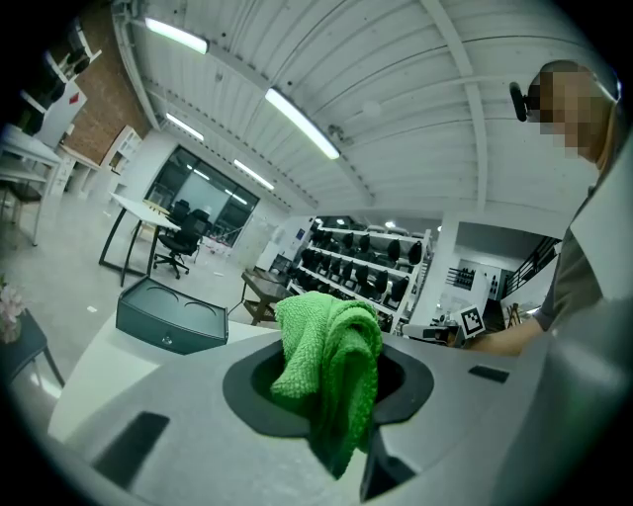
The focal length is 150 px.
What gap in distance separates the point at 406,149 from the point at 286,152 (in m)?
2.262

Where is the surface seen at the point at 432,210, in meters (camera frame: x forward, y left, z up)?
(1.975, -1.707, 0.661)

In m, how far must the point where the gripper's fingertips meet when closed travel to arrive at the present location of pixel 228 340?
0.419

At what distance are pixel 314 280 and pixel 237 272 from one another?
2637 mm

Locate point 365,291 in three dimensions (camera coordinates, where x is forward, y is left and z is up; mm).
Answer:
(1841, -547, -481)

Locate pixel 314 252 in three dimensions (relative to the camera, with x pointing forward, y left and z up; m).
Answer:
(2.612, 0.148, 0.016)

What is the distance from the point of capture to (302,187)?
3825 millimetres

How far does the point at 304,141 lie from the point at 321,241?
179.5cm

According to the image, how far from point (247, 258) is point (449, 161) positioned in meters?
5.404

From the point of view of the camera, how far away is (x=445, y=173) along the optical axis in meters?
1.509

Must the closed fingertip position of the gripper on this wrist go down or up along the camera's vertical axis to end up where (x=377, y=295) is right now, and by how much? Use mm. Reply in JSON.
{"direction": "down", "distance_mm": 452}

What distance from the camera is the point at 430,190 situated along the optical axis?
1.924 meters

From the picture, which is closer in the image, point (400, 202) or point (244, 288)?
point (244, 288)

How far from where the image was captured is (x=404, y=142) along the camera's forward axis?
1.467 metres

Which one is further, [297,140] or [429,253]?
[297,140]

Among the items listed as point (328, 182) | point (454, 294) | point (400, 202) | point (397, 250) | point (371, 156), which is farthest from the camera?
point (454, 294)

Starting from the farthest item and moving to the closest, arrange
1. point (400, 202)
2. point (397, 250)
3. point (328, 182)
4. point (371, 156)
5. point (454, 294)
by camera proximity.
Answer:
point (454, 294) > point (328, 182) > point (400, 202) > point (371, 156) > point (397, 250)

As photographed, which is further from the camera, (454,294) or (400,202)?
(454,294)

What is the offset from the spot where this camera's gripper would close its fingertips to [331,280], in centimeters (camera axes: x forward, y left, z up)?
(217.4, -13.6, -36.1)

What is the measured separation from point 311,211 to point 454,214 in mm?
3629

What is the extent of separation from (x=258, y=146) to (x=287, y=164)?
0.773 meters

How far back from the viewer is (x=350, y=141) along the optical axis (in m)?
1.842

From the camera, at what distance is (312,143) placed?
86.15 inches

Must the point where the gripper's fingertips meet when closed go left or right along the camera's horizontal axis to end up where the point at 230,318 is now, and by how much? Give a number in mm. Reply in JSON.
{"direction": "left", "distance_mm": 1175}

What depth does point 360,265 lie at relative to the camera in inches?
74.88

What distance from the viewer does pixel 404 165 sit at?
1.796 meters

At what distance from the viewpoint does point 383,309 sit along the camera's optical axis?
4.779 feet
